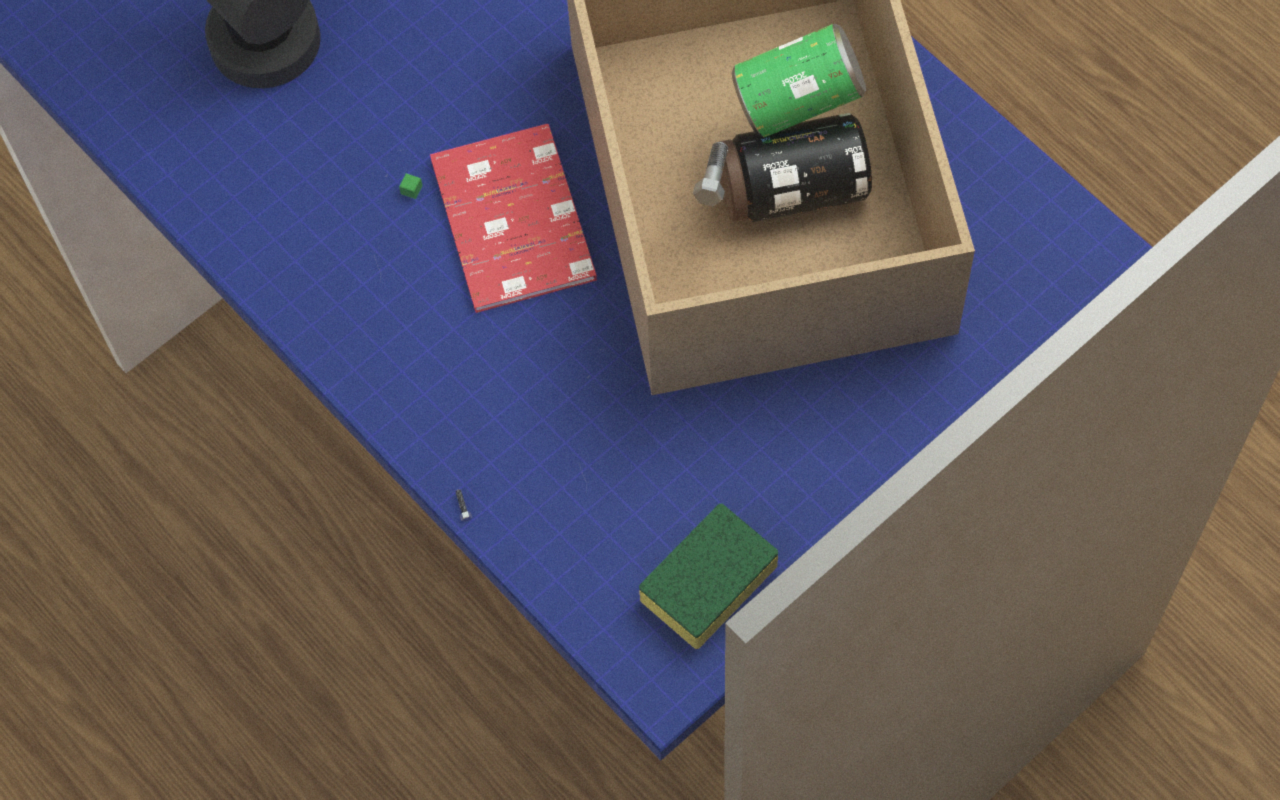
The range from the camera to the book at (x=513, y=218) is two hundred forty-seven centimetres.
The direct distance between the spot at pixel (x=437, y=406) and the bolt at (x=713, y=174) works out to thirty-four centimetres.
From the camera's viewpoint, the closer of the spot at pixel (x=909, y=2) and the block at (x=410, y=186) is the block at (x=410, y=186).
From the lens, the spot at pixel (x=437, y=406) is about two hundred forty centimetres away.
The distance between the lens and the sponge at (x=708, y=575) is two hundred twenty-eight centimetres.
The picture puts the bolt at (x=713, y=174) at a depth of two hundred thirty-seven centimetres.
The distance separating the spot at pixel (x=1019, y=784) and the book at (x=513, y=218) is roughly one hundred eleven centimetres.
The scene depth at the spot at pixel (x=824, y=771) is two hundred twenty-two centimetres.
